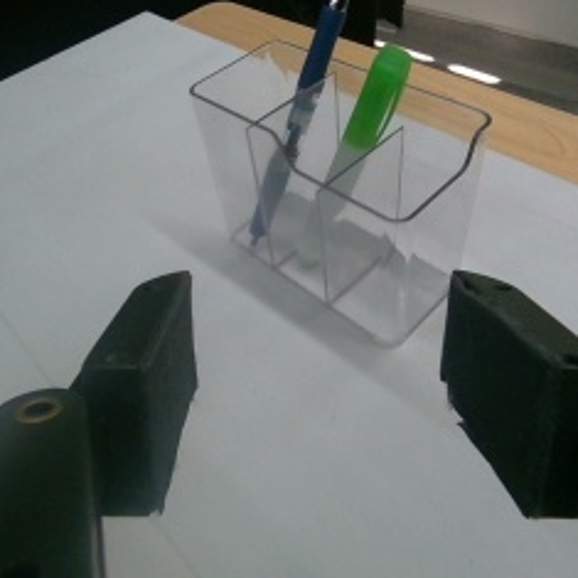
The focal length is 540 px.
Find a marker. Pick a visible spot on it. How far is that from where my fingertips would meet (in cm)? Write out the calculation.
Where the fingertips would meet: at (314, 313), depth ≈ 11.2 cm
Marker: at (389, 67), depth ≈ 21.2 cm
Ahead = object depth − fingertip depth = 21.2 − 11.2 = 10.0 cm
Right of the fingertips ≈ 3.8 cm
Down from the fingertips ≈ -9.2 cm
Distance = √(ahead² + right² + down²) = √(10.0² + 3.8² + (-9.2)²) = 14.1 cm
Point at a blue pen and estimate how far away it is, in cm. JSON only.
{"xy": [333, 13], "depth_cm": 24.5}
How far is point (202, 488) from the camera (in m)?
0.230
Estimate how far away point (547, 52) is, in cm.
153.2
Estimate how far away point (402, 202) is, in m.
0.274
